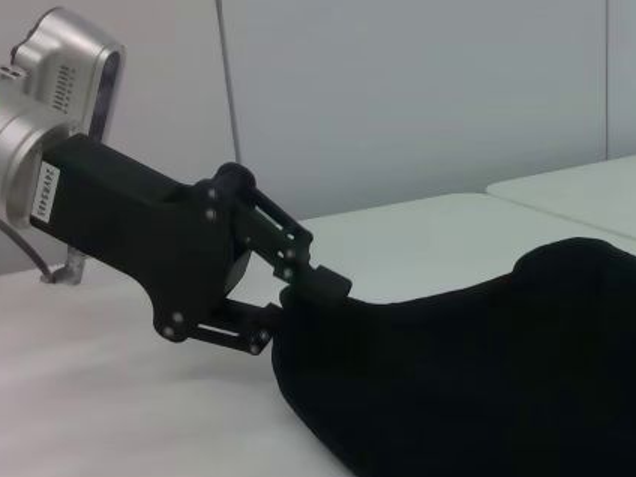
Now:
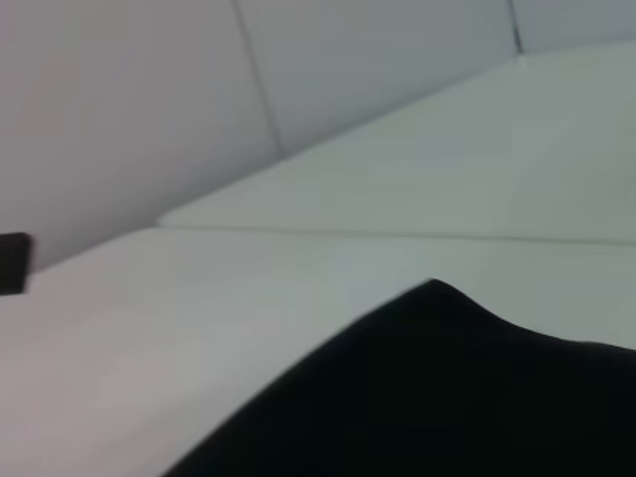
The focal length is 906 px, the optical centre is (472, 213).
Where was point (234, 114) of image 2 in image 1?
[576, 104]
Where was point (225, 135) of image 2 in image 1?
[562, 122]
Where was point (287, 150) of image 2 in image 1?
[613, 150]
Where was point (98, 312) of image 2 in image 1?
[431, 259]
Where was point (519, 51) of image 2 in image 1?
out of view
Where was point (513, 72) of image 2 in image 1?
out of view
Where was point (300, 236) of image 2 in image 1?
[627, 241]
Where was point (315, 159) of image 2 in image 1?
out of view
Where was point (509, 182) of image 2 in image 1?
out of view
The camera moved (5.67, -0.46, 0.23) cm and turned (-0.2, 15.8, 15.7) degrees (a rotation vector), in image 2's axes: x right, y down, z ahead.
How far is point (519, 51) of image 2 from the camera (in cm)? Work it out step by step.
Match in image 1: out of view, so can't triangulate
Depth by eye ≈ 121.4 cm
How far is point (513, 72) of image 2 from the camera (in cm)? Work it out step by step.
Match in image 1: out of view, so can't triangulate
Depth by eye ≈ 111.4 cm
